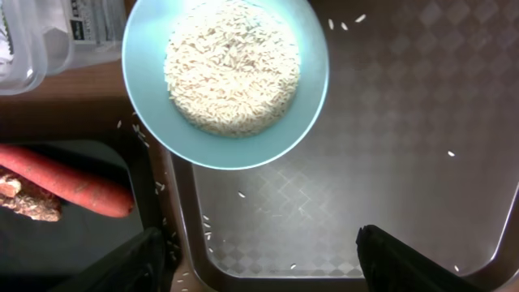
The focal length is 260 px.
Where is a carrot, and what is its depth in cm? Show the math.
Position in the image: (82, 187)
Edge pixels: (58, 195), (69, 167)
Span in pixels = sqrt((69 - 58)^2 + (195 - 167)^2) = 30 px
Physical span ≈ 2.4 cm
Distance = focal length * physical span / span in pixels = 260 * 2.4 / 30 = 20.8 cm
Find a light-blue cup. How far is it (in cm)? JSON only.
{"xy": [219, 152], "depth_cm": 18.2}
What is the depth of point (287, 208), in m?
0.234
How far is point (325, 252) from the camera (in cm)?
25.0
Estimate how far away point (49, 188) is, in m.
0.215
